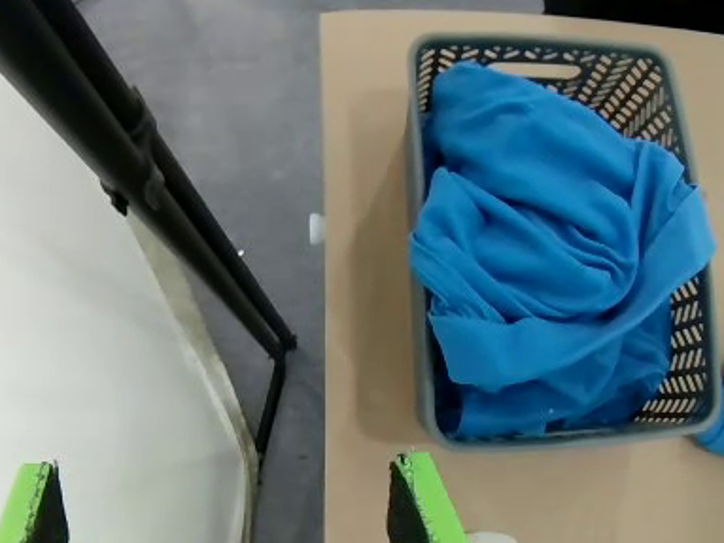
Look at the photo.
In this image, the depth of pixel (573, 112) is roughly 43.9 centimeters.
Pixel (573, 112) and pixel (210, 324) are 113.5 centimeters apart.
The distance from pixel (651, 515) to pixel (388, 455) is 24.9 centimeters.
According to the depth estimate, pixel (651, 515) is 55.4 centimeters from the camera.
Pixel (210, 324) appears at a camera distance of 145.0 centimeters.
